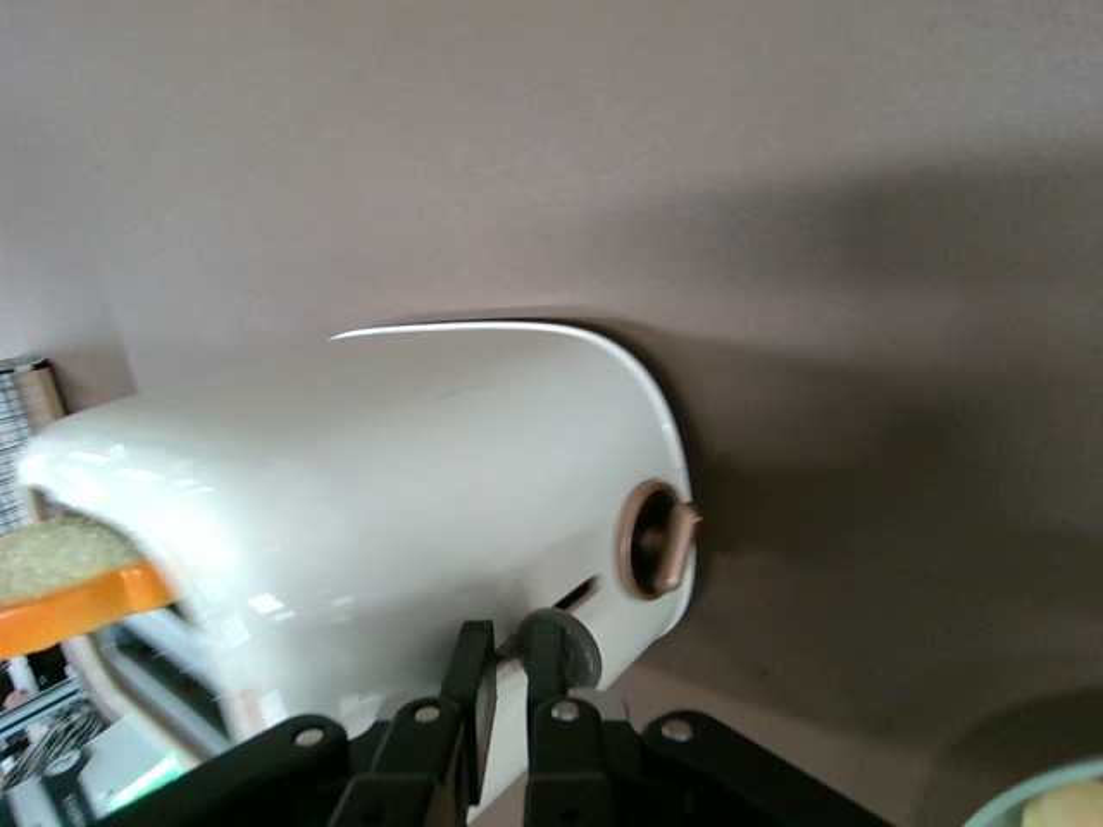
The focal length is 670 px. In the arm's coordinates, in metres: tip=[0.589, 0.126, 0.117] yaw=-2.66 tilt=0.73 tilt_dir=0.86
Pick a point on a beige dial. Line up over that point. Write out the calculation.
Beige dial: at (662, 545)
Going straight down, the gripper lands at: (686, 510)
Offset right in the image ≈ -0.004 m
Offset up in the image ≈ -0.010 m
Image right, in the arm's axes = (cos(yaw), sin(yaw)) = (cos(-2.66), sin(-2.66)) = (-0.886, -0.463)
Image up, in the arm's axes = (-sin(yaw), cos(yaw)) = (0.463, -0.886)
Move = offset right × image right + offset up × image up = -0.004 × (-0.886, -0.463) + (-0.010) × (0.463, -0.886) = (-0.001, 0.011) m
Goal = tip + move = (0.589, 0.126) + (-0.001, 0.011) = (0.588, 0.137) m
Distance to move = √((-0.001)² + 0.011²) = 0.011 m
Lined up to begin with (within 0.02 m)? 0.011 < 0.02, so yes
